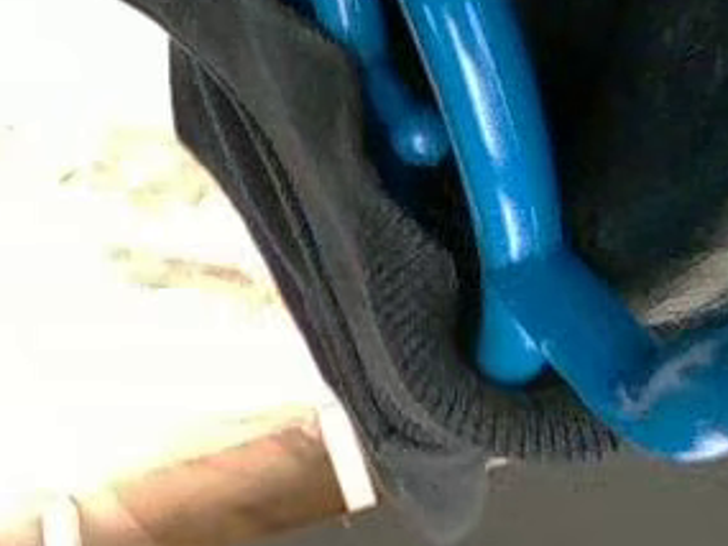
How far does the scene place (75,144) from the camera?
0.925m

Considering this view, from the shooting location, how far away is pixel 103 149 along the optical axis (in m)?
0.938

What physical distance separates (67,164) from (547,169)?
0.906 metres

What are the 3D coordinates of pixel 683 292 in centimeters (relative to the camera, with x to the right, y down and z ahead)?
(2.5, 0.2, 8.5)

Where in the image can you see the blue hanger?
(468, 116)

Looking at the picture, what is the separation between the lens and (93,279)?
3.362 feet

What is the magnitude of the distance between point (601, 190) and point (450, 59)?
0.018m

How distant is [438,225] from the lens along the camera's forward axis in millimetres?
87

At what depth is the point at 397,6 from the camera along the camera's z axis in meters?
0.080

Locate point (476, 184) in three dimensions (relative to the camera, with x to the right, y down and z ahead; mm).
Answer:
(8, -7, 82)

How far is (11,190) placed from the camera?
0.935 m

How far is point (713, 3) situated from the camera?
7.5 cm

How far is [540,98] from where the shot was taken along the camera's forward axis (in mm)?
79
